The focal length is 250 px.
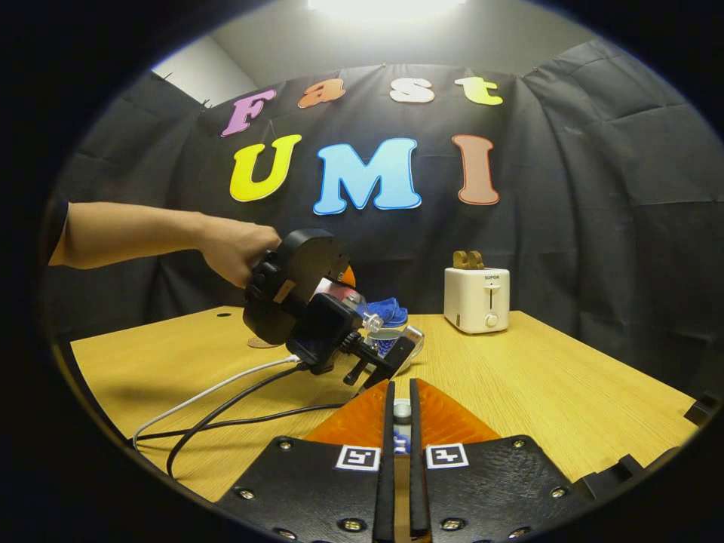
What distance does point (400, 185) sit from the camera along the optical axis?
735 mm

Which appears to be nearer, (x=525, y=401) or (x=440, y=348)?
(x=525, y=401)

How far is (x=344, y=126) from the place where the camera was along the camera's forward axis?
0.788 m

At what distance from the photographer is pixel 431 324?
61.3cm

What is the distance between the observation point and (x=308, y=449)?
6.2cm

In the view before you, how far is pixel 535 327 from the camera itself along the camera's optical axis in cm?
47.1

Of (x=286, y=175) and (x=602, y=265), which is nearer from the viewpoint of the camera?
(x=602, y=265)

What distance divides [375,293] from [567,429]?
0.677m

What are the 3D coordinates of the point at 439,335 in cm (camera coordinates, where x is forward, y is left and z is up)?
(51.5, -17.5, -16.7)

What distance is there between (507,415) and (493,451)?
0.676ft

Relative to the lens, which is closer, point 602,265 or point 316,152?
point 602,265

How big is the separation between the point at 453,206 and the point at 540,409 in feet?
2.265

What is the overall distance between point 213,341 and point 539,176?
1153 millimetres

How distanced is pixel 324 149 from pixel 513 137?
0.727 metres

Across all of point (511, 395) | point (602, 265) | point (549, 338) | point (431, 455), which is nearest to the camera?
point (431, 455)

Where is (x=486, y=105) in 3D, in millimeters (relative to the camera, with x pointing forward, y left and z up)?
(678, -479, 805)

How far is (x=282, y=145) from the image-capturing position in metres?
0.814

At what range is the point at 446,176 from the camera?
710 millimetres

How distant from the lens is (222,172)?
0.842 m

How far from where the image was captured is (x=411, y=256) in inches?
29.05

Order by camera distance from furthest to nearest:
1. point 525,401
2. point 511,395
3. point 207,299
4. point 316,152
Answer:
point 207,299, point 316,152, point 511,395, point 525,401

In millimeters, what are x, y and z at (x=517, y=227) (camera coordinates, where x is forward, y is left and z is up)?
(672, -513, 174)

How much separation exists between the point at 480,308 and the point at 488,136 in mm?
734
